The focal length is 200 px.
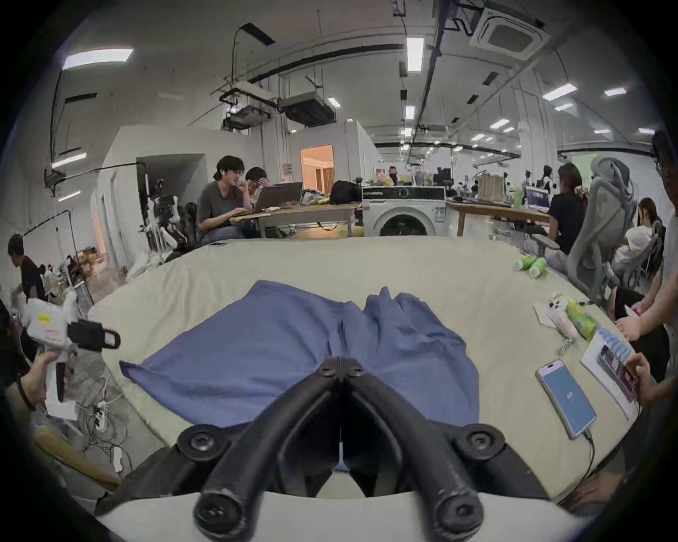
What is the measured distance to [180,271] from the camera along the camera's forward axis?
0.767m

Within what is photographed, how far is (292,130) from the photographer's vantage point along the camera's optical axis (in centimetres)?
544.1

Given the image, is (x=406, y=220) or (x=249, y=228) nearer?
(x=406, y=220)

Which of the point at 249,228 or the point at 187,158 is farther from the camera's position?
the point at 187,158

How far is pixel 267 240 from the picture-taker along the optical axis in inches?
48.34

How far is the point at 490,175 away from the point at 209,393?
5.628ft

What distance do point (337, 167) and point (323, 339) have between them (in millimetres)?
6345

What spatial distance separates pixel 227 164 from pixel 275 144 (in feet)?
16.740

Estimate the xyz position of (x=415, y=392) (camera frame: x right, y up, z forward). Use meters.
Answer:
(0.098, -0.156, 0.216)

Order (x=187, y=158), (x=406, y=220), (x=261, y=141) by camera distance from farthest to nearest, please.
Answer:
(x=261, y=141) → (x=187, y=158) → (x=406, y=220)

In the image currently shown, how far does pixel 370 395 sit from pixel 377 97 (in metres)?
8.869

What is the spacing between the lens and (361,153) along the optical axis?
18.442 feet

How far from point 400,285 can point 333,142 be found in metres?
6.311

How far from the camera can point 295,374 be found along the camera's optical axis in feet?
0.899

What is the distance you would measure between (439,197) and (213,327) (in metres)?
1.407

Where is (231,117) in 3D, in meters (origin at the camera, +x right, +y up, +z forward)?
(-2.999, 4.302, 3.986)

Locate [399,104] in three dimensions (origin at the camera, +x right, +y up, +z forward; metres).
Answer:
(2.332, 6.412, 5.746)

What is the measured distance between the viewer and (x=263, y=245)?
3.606 feet

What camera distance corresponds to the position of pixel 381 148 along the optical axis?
6.983 metres

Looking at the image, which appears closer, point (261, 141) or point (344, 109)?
point (261, 141)

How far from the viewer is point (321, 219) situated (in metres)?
1.426

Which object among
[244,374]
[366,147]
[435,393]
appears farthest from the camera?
[366,147]

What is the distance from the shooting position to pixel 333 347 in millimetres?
321
